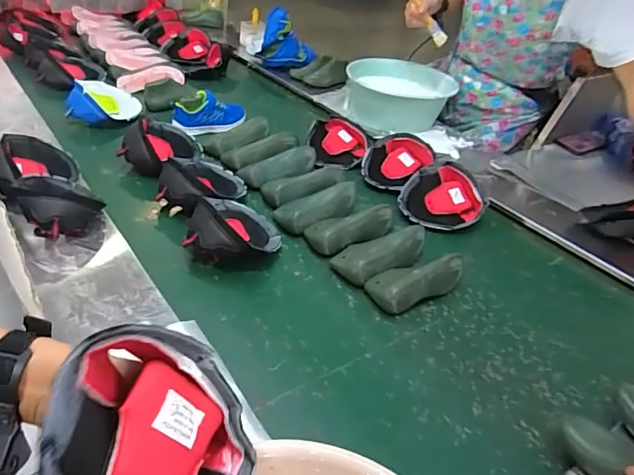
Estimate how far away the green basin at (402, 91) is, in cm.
141.8
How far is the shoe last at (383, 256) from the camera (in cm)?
86.4
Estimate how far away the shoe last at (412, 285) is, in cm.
82.2
